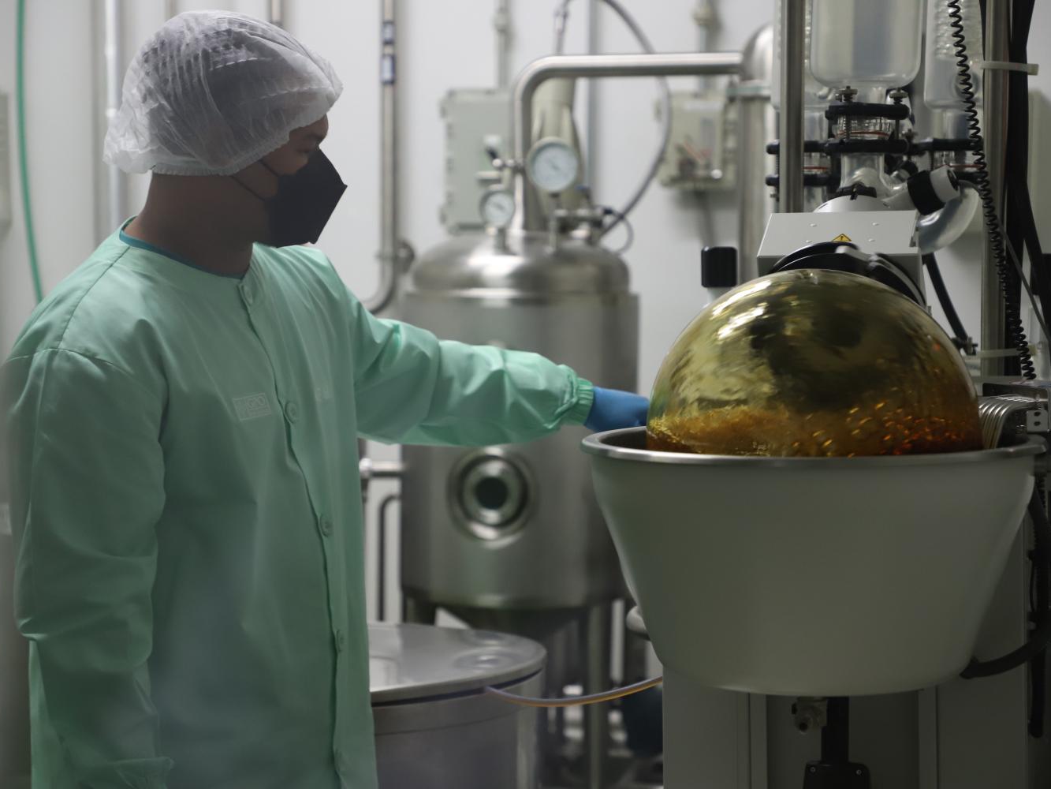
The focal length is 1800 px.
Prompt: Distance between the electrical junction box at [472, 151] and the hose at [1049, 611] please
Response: 225.3cm

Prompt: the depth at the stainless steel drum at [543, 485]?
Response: 353.5cm

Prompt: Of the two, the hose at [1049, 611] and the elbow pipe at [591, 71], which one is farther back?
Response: the elbow pipe

